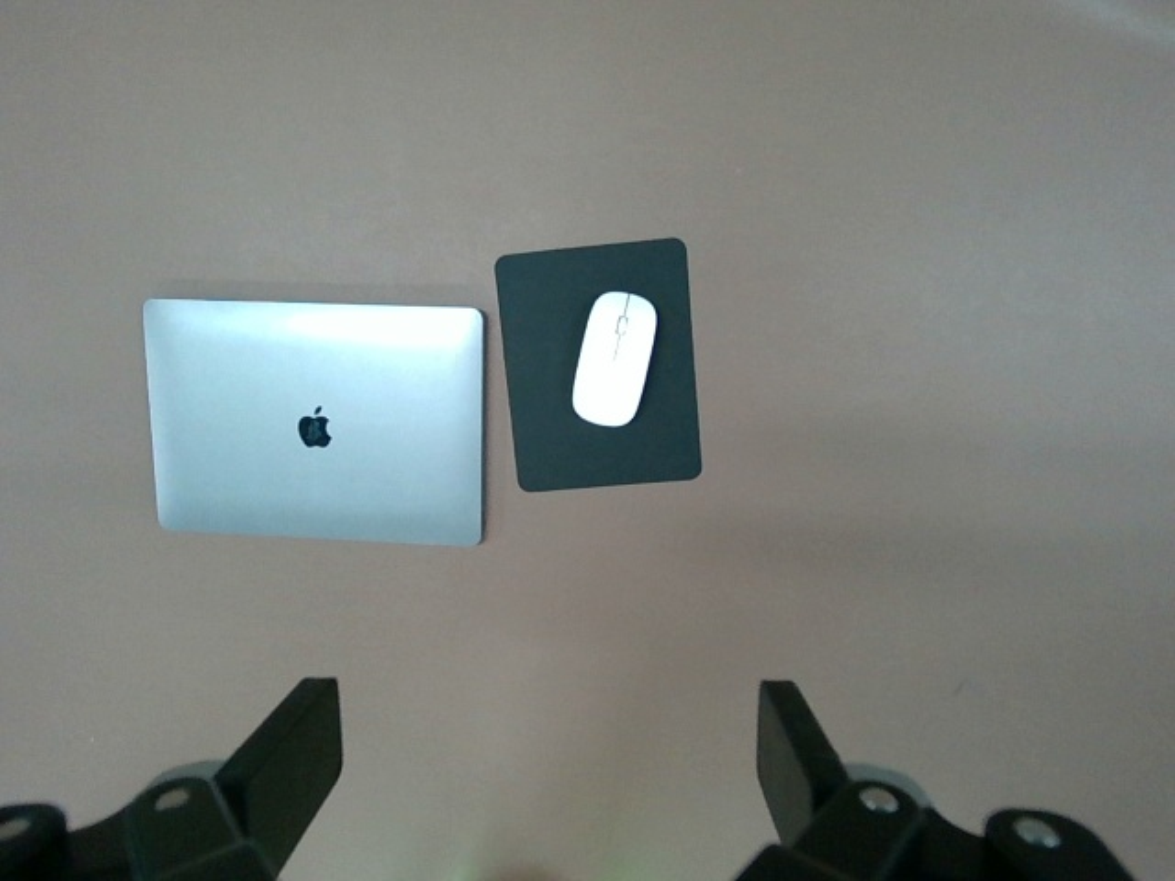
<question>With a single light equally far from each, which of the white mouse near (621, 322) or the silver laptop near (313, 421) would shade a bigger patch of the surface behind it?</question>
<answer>The silver laptop.</answer>
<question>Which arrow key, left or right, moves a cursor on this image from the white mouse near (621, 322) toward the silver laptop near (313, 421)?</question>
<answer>Left.</answer>
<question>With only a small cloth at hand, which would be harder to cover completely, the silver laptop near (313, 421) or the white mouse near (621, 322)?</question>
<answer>The silver laptop.</answer>
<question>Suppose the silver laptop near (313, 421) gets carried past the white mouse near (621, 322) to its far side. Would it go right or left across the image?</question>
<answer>Right.</answer>
